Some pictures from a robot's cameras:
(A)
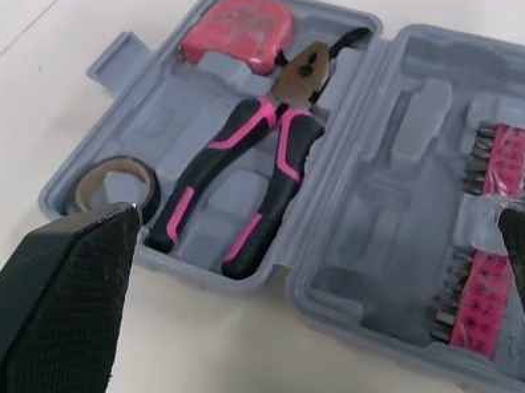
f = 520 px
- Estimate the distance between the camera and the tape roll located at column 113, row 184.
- The camera is 265 mm from the tape roll located at column 113, row 184.
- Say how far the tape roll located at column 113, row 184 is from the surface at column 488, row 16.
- It comes to 260 mm.
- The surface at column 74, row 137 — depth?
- About 295 mm from the camera.
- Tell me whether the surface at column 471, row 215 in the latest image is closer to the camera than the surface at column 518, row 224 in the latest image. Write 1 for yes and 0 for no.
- 0
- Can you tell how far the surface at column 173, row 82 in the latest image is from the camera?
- Approximately 301 mm.
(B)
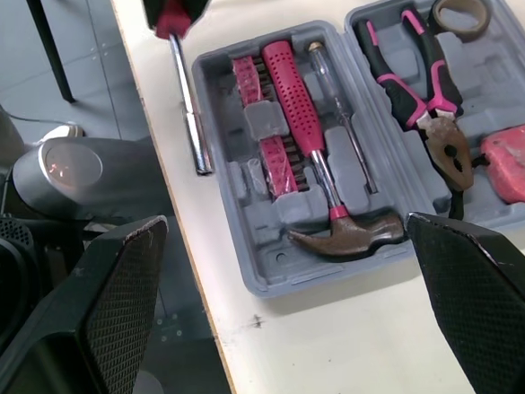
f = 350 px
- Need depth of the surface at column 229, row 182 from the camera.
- The surface at column 229, row 182 sits about 256 mm away.
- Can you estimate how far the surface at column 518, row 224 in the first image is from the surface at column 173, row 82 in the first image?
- Somewhere around 239 mm.
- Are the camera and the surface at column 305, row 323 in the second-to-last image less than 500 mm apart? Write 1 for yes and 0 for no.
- 1
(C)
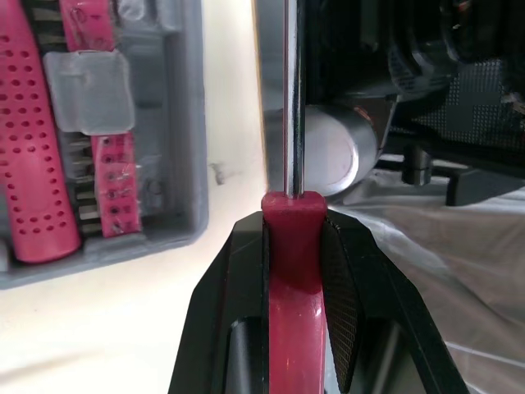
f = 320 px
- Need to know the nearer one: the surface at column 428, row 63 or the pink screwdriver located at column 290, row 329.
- The pink screwdriver located at column 290, row 329 is nearer.
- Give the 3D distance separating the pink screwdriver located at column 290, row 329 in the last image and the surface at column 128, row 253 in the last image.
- About 87 mm apart.
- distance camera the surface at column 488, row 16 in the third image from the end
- I'd estimate 335 mm.
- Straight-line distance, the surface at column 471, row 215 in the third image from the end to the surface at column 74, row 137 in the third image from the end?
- Approximately 213 mm.
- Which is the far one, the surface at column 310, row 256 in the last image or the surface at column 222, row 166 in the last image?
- The farther one is the surface at column 222, row 166 in the last image.
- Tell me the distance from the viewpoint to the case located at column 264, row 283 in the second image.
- The case located at column 264, row 283 in the second image sits about 232 mm away.
